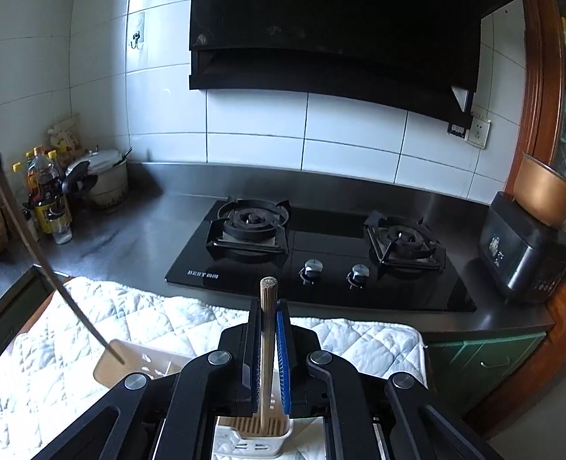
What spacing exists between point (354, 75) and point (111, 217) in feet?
2.904

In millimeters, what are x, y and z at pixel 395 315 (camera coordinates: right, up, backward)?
(242, -179, -514)

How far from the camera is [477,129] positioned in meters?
0.731

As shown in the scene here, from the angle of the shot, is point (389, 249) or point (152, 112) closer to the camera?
point (389, 249)

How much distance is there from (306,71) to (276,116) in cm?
18.7

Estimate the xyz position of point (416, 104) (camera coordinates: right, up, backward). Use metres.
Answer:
(0.412, 0.381, -0.678)

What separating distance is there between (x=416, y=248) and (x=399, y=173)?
1.060 ft

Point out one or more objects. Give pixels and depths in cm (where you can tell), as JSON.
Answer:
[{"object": "black two-burner gas hob", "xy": [308, 248], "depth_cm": 70.7}, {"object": "lidded pot", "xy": [104, 179], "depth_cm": 75.1}, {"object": "thin blurred stick", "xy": [61, 287]}, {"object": "black appliance", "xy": [525, 256]}, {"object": "holder", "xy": [253, 443], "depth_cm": 20.5}, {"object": "white quilted cloth", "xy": [69, 334], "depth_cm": 34.5}]

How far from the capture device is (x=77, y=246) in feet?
2.006

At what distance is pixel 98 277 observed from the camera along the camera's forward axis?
0.521 meters

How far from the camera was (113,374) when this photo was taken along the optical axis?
8.04 inches

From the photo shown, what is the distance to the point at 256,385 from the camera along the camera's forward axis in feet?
0.236

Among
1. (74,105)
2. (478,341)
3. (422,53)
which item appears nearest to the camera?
(478,341)

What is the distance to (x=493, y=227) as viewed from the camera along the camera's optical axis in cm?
61.7

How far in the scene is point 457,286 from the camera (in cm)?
59.8

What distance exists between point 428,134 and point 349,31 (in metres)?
0.432

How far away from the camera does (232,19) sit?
582 mm

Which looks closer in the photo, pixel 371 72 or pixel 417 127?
pixel 371 72
